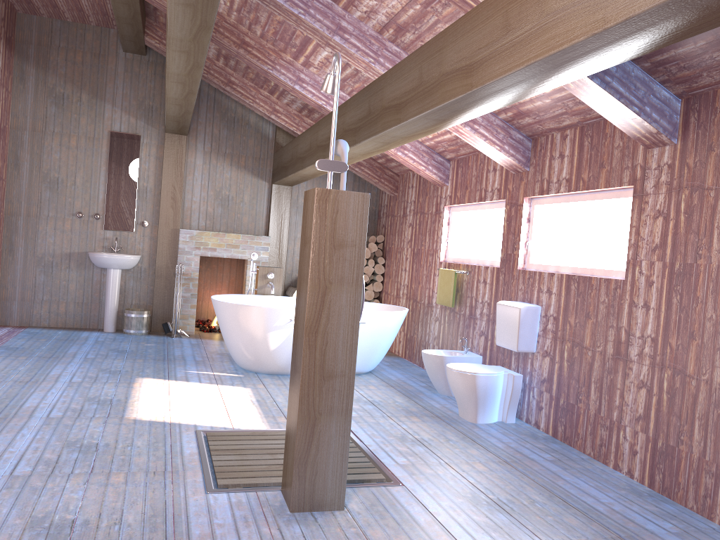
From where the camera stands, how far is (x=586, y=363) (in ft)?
13.6

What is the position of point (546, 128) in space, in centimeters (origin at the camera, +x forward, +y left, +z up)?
(467, -140, 106)

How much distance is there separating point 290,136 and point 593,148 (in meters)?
4.71

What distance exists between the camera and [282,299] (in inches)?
263

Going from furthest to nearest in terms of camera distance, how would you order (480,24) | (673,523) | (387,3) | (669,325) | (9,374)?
1. (9,374)
2. (387,3)
3. (669,325)
4. (673,523)
5. (480,24)

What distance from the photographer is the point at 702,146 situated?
3351 millimetres

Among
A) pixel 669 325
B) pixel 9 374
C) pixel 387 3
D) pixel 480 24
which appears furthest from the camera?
pixel 9 374

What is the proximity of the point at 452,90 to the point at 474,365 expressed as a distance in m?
2.44

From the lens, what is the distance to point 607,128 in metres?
4.10

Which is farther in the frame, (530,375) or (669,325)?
(530,375)

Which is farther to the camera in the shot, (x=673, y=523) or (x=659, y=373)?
(x=659, y=373)

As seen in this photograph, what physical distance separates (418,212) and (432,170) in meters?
0.88

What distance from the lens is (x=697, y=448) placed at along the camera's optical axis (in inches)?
128

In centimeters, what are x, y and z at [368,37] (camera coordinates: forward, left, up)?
(456, -6, 170)

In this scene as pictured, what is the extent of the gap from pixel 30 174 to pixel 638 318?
22.2 ft

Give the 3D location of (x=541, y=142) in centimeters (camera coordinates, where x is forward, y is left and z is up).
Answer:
(484, -141, 99)

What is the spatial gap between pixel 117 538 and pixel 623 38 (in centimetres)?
261

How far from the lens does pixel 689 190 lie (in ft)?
11.2

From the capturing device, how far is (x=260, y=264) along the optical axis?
26.2ft

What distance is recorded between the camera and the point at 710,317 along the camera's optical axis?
127 inches

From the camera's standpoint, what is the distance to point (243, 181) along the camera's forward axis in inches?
317

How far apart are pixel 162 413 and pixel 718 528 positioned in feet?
10.9
